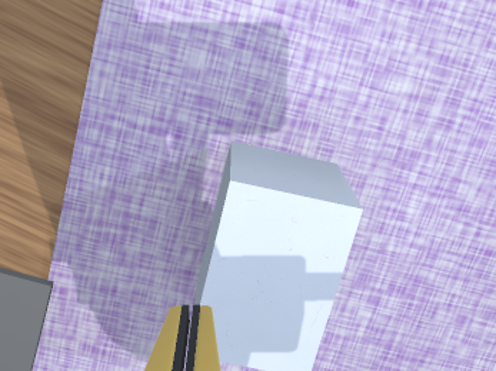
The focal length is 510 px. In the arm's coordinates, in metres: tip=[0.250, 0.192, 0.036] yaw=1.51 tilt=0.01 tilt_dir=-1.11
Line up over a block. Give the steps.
Block: pixel (276, 257)
Going straight down, the gripper lands at: (213, 153)
Gap right in the image: about 0.027 m
Gap up in the image: about -0.025 m
Image right, in the arm's axes = (cos(yaw), sin(yaw)) = (cos(1.51), sin(1.51)) = (0.061, 0.998)
Image up, in the arm's axes = (-sin(yaw), cos(yaw)) = (-0.998, 0.061)
Move = gap right * image right + gap up * image up = 0.027 * (0.061, 0.998) + (-0.025) * (-0.998, 0.061) = (0.027, 0.025) m
Target = tip + move = (0.250, 0.192) + (0.027, 0.025) = (0.277, 0.217) m
Distance to move = sqrt(0.027^2 + 0.025^2) = 0.037 m
Lined up before moving (within 0.02 m)? 0.037 >= 0.02, so no
